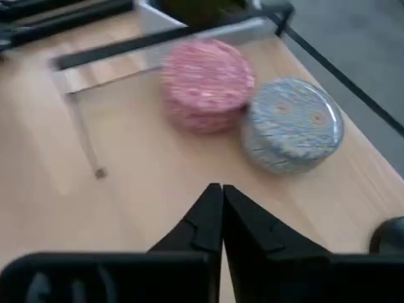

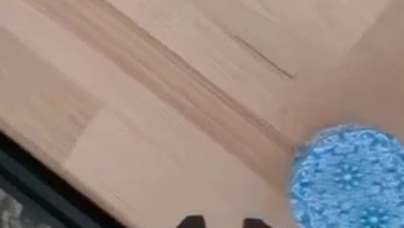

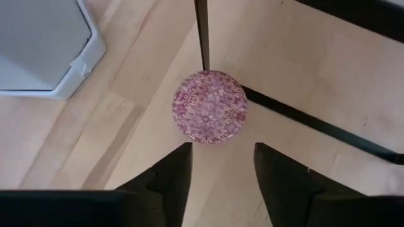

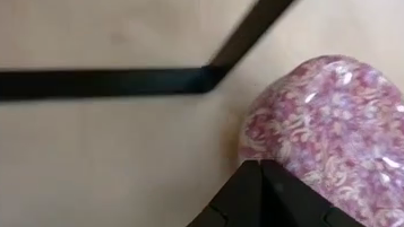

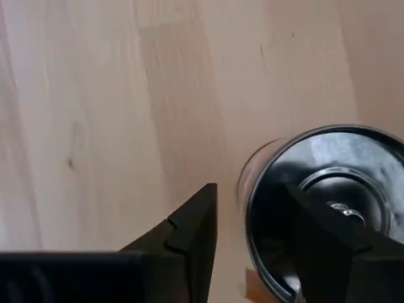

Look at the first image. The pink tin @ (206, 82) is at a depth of 17cm.
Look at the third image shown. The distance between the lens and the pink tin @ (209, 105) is 17cm.
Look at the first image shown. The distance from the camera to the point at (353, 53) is 180cm.
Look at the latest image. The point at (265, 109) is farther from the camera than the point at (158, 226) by 10cm.
